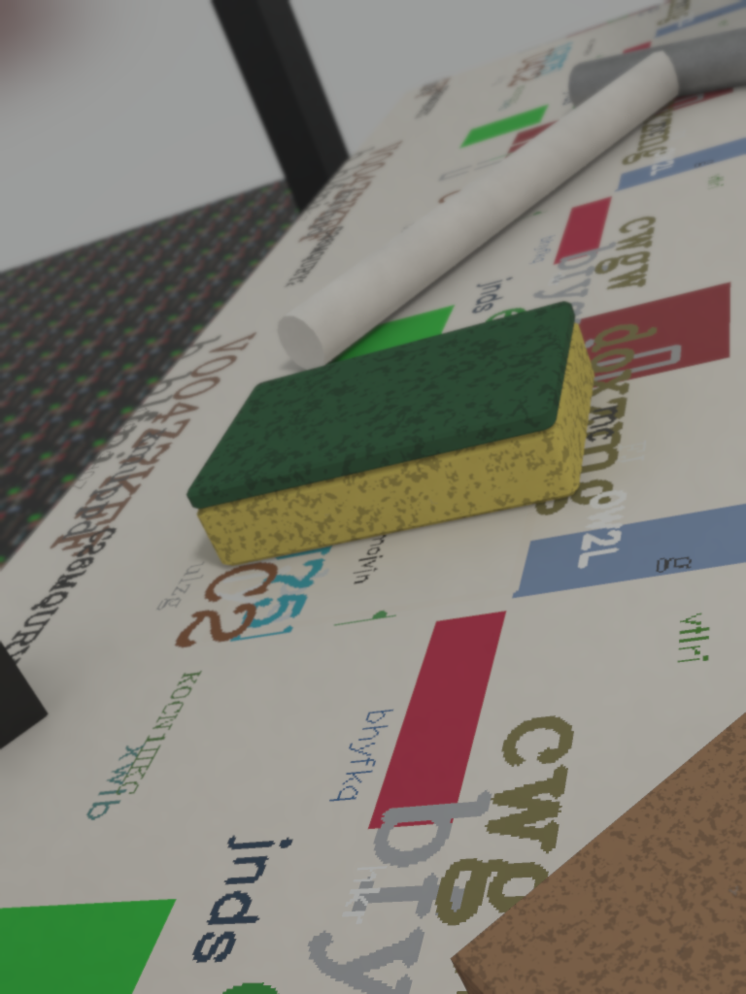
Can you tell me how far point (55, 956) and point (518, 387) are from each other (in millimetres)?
179

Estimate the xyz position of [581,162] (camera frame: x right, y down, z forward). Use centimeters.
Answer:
(9.8, -15.7, 55.4)

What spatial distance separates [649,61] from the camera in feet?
1.95

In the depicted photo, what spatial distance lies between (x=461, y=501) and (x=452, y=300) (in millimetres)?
178

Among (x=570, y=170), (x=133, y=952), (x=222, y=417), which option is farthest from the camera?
(x=570, y=170)

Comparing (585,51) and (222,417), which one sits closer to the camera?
(222,417)

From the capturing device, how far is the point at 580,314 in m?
0.42

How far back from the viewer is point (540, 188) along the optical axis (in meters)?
0.53

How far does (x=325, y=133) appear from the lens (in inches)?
55.37

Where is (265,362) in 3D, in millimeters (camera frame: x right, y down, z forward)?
(-45, -57, 501)

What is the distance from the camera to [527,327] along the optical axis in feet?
1.16

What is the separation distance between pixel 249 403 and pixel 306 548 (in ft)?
0.22

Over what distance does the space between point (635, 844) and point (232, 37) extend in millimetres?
1318

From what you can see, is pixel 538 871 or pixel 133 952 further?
pixel 133 952

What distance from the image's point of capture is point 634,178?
52.7 cm

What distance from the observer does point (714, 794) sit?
0.492 feet

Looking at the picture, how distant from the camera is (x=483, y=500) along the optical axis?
1.050 feet

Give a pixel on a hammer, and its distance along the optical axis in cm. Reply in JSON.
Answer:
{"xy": [511, 186], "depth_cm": 52.1}
